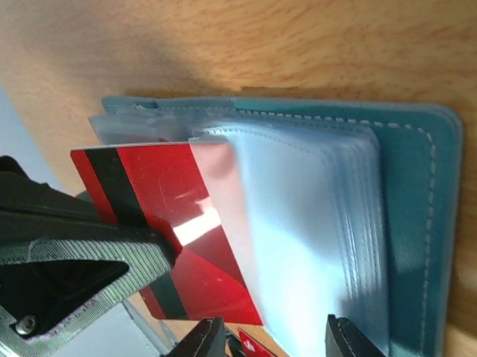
Query: State the lateral offset of the red credit card at column 142, row 186 with respect to the gripper tips. Answer in millimetres.
Result: Left by 44 millimeters.
Query: What is the projected distance from the fingertips to the red credit card at column 142, row 186 along the approach direction? Answer in millimetres.
Result: 35 millimeters.
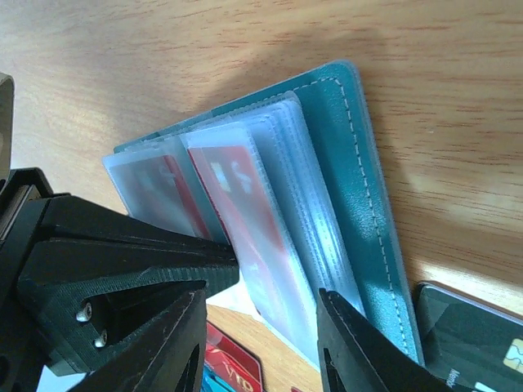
Query: State the lateral offset of the red credit card at column 234, row 365 with respect to the gripper tips. Answer in millimetres.
Result: Left by 18 millimeters.
Query: What is the projected distance from the fingertips to the card holder at column 329, row 90 along the approach direction? Answer in millimetres.
Result: 14 millimeters.
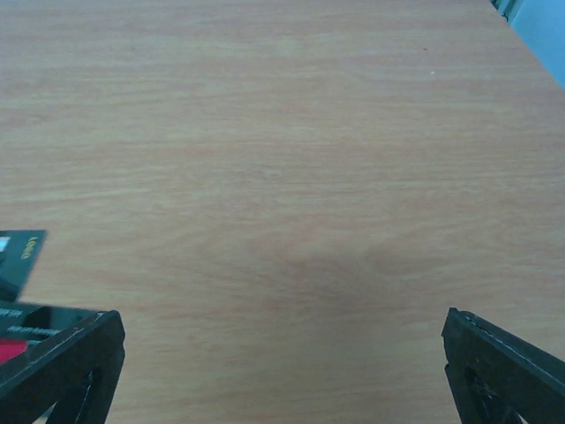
Query: State the lateral offset of the red credit card with respect to the gripper tips. Answer in millimetres.
Result: Left by 145 millimeters.
Query: What is the projected distance from the fingertips to the red credit card along the approach direction? Answer in millimetres.
Result: 63 millimeters.
